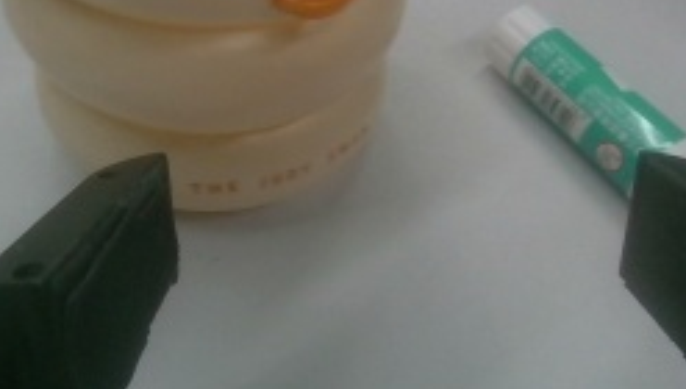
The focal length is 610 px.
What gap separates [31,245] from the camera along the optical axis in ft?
0.231

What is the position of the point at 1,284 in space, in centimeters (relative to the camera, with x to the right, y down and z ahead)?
(-3.6, 0.9, 6.3)

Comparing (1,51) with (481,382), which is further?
(1,51)

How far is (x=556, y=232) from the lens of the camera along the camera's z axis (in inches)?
7.26

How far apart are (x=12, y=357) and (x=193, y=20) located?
69mm

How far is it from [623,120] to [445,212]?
0.061 meters

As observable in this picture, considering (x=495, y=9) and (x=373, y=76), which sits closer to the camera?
(x=373, y=76)

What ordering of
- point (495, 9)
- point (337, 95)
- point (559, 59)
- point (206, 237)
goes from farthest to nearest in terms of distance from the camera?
1. point (495, 9)
2. point (559, 59)
3. point (206, 237)
4. point (337, 95)

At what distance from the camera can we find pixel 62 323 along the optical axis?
0.065 m

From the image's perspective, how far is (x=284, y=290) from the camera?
164 millimetres

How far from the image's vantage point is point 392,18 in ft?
0.488

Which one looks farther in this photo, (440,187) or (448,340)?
(440,187)

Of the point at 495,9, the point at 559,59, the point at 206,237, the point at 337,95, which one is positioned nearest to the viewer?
the point at 337,95

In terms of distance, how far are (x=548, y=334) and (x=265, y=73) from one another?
0.103m

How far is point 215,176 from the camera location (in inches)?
5.92

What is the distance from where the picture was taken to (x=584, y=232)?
7.31 inches

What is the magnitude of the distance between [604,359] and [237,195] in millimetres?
106

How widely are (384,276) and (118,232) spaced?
4.00 inches

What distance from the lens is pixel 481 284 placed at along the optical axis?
0.561 feet

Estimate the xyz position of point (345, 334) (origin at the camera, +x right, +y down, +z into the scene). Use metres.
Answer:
(0.001, 0.036, 0.158)

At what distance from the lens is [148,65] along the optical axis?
0.405 ft

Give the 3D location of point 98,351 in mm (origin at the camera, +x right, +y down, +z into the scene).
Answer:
(-29, 18, 73)

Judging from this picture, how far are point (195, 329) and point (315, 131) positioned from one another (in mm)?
58
